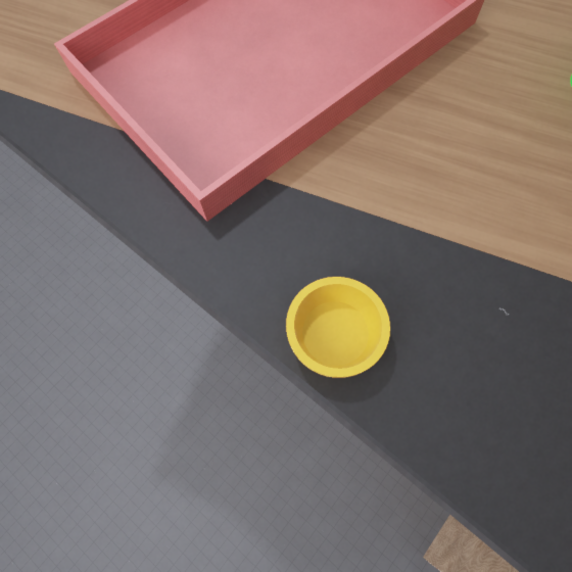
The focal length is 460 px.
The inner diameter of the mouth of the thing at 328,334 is 1.8 inches.
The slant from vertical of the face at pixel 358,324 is 90°.
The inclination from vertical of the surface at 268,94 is 90°.
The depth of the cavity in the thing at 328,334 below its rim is 0.6 inches.
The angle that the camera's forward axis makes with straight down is 21°.
